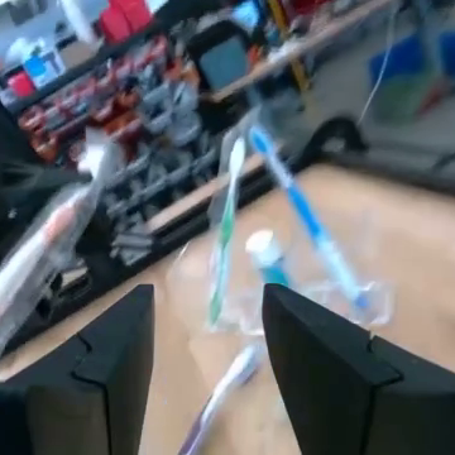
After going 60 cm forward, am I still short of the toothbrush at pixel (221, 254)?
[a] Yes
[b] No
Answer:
b
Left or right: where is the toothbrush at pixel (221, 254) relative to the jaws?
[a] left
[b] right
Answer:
b
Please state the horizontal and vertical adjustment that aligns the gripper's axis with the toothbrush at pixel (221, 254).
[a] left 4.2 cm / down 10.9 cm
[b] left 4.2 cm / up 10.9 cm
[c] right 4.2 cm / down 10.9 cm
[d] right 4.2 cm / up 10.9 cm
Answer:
c
